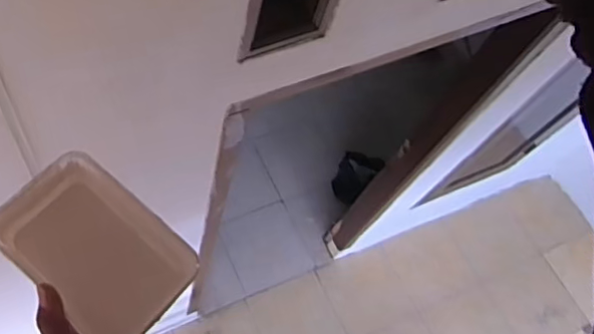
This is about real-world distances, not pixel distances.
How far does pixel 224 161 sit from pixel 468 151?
1.334 meters

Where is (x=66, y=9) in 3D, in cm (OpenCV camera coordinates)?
(-26.3, -18.1, 61.6)

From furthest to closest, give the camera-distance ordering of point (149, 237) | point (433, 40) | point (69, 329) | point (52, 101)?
point (433, 40)
point (52, 101)
point (149, 237)
point (69, 329)

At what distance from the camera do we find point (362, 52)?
107.5 cm

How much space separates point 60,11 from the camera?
0.614 metres

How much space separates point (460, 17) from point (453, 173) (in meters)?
1.532

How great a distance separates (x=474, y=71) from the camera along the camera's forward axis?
1979mm

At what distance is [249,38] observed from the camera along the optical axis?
82.8 cm

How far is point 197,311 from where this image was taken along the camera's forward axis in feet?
9.259

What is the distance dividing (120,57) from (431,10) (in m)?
0.557

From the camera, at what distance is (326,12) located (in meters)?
0.876

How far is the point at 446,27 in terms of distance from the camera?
3.397 ft

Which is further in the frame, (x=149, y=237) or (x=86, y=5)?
(x=86, y=5)

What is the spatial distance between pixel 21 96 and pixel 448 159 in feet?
6.349

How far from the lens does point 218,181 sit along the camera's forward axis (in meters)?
1.300

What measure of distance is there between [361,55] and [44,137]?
0.587 meters

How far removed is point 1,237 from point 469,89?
5.910 ft

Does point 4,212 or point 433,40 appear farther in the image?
point 433,40

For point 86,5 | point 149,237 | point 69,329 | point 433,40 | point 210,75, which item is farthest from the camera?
point 433,40

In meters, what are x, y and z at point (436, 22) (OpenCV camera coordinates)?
(0.236, -0.251, 1.036)

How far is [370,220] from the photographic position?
2.827 meters

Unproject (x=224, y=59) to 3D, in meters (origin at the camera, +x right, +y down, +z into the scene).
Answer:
(-0.110, -0.162, 0.853)
